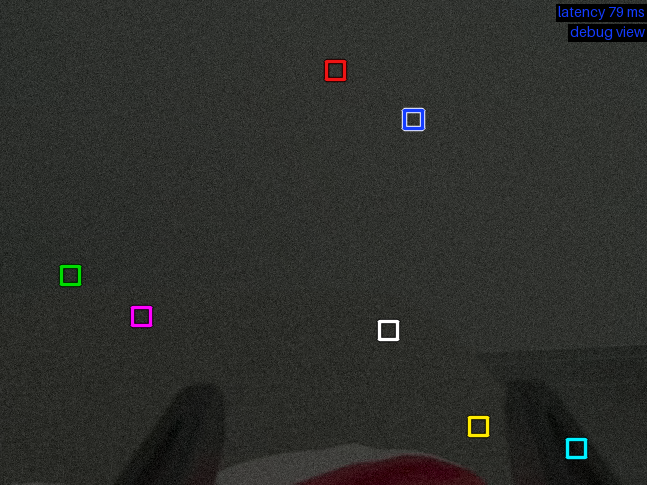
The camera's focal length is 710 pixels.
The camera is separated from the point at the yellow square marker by 0.303 m.
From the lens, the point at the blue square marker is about 0.639 m away.
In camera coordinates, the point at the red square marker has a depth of 0.594 m.
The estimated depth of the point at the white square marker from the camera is 0.361 m.
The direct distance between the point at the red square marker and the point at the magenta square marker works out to 0.331 m.
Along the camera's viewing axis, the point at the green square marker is 0.626 m out.
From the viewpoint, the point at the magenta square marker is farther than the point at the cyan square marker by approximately 0.239 m.
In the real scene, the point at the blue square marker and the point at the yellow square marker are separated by 0.383 m, point to point.
